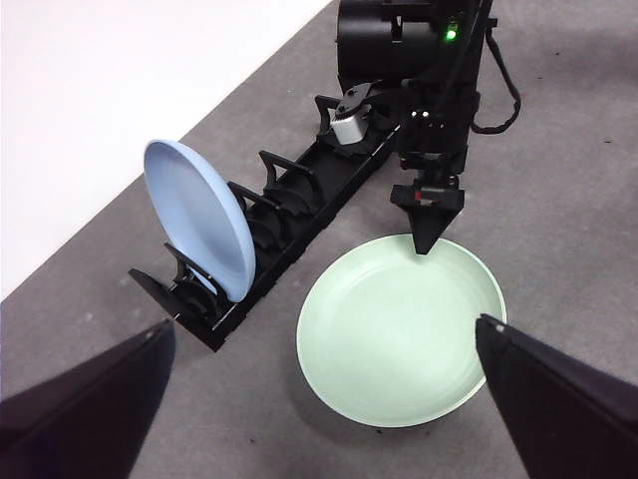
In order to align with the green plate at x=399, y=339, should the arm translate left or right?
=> right
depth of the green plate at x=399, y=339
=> 44.2 cm
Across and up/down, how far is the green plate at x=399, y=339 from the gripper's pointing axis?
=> 7.1 cm right, then 17.4 cm down
